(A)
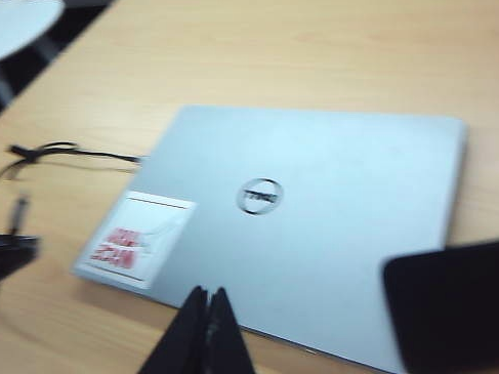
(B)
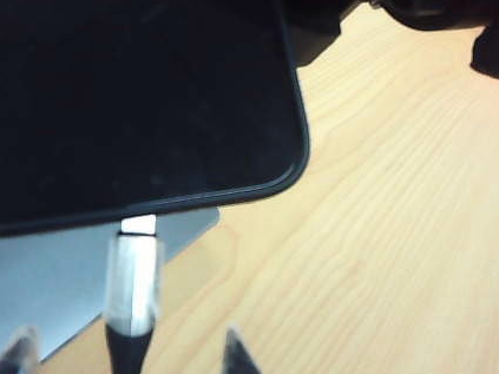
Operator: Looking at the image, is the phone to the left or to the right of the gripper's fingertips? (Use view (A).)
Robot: right
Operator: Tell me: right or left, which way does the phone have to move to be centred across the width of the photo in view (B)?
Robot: right
